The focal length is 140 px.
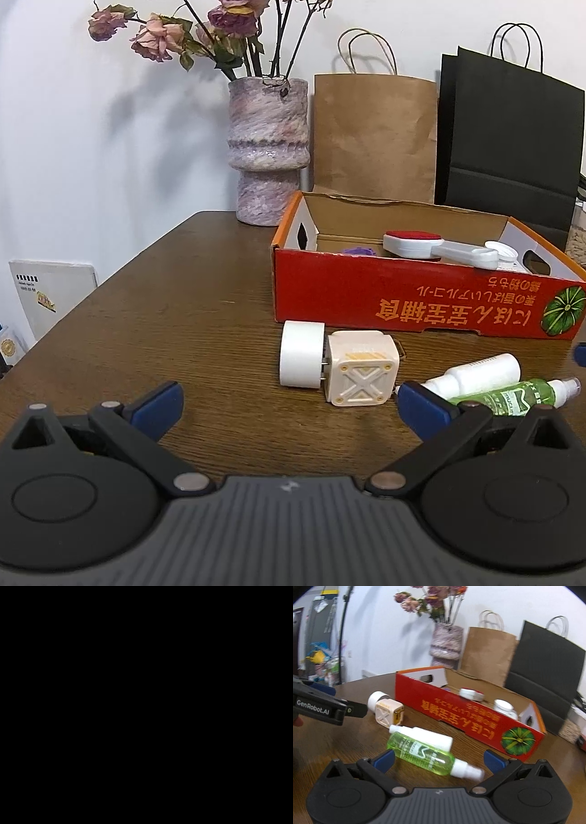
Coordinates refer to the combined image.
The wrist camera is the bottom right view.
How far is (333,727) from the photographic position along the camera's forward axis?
0.195 meters

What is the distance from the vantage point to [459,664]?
585 mm

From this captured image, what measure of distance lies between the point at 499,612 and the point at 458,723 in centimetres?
52.4

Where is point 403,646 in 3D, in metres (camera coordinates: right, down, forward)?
(-0.230, -0.450, 0.743)

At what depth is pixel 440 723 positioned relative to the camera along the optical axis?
27.5cm

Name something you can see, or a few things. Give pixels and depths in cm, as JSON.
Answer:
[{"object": "white jar", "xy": [505, 706], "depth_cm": 26.4}, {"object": "green spray bottle", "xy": [421, 753], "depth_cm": 15.9}]

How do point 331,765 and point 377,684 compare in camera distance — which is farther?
point 377,684

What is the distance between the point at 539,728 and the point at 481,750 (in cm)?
12.2

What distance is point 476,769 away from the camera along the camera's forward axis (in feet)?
0.524

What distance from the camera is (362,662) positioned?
1065mm

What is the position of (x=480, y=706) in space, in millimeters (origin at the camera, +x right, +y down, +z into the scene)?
(66, -19, 218)

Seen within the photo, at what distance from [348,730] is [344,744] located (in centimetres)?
3.6

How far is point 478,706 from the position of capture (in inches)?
8.64

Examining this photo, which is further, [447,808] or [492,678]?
[492,678]

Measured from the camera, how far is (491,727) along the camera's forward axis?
223mm

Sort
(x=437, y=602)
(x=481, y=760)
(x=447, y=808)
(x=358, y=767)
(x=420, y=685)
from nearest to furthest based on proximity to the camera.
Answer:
1. (x=447, y=808)
2. (x=358, y=767)
3. (x=481, y=760)
4. (x=420, y=685)
5. (x=437, y=602)

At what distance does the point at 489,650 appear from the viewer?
44.4 centimetres

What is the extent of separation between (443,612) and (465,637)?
0.161 metres
